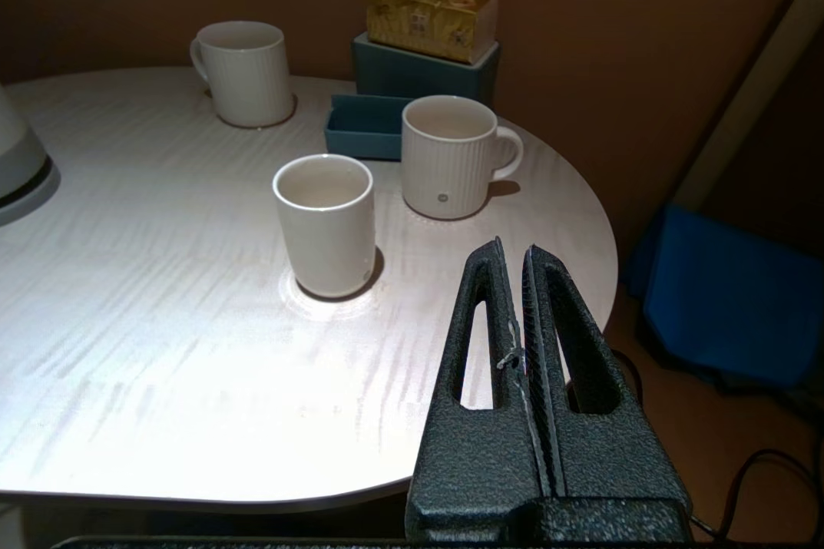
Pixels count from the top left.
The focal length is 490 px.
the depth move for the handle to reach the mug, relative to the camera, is closer
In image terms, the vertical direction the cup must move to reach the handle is up.
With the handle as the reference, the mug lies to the right in the picture.
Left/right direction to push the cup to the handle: left.
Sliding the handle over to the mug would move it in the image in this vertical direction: down.
